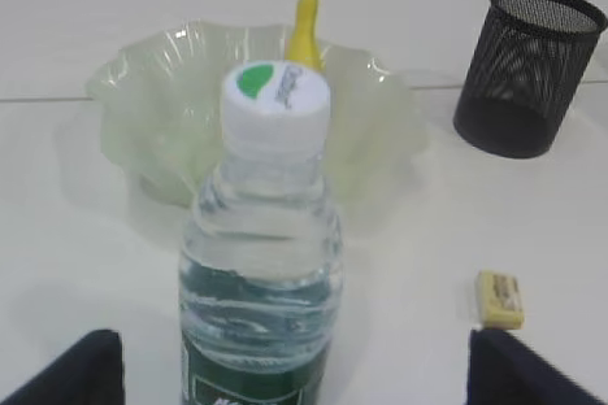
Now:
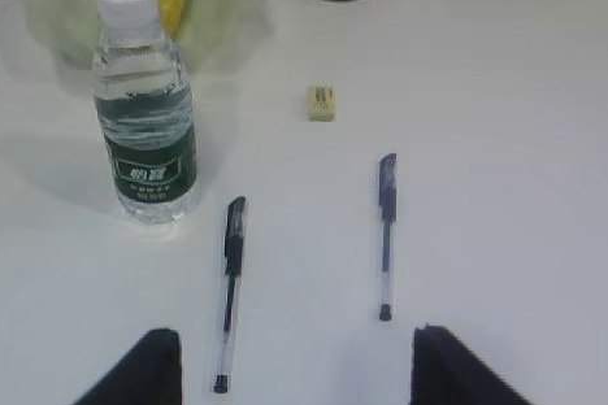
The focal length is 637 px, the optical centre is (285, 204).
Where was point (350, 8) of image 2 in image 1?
[521, 168]
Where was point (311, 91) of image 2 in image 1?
[484, 279]
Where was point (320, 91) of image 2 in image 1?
[499, 281]
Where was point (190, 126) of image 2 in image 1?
[330, 338]
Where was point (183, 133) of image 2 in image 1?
[319, 349]
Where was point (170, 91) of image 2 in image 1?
[316, 281]
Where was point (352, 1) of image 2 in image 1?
[524, 160]
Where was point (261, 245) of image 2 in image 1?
out of view
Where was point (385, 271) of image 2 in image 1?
out of view
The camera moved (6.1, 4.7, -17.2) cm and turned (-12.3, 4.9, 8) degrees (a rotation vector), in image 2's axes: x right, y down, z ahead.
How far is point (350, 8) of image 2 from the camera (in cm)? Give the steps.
Match in image 1: (521, 168)
Lens distortion: small
Corrected for the turn = (521, 168) rotated by (12.3, -4.9, -8) degrees = (452, 0)
Disparity in x = 452 - 350 = 102 px
Pixels from centre = 452 - 285 = 167 px
Depth = (focal length × move right - pixels from centre × move ahead) / disparity = (637 × 6.1 - 167 × (-17.2)) / 102 = (3885.7 - (-2872.4)) / 102 = 6758.1 / 102 = 66.3 cm
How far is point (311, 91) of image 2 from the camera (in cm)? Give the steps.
Match in image 1: (484, 279)
Lens distortion: small
Corrected for the turn = (484, 279) rotated by (12.3, -4.9, -8) degrees = (425, 118)
Disparity in x = 425 - 311 = 114 px
Pixels from centre = 425 - 285 = 140 px
Depth = (focal length × move right - pixels from centre × move ahead) / disparity = (637 × 6.1 - 140 × (-17.2)) / 114 = (3885.7 - (-2408)) / 114 = 6293.7 / 114 = 55.2 cm
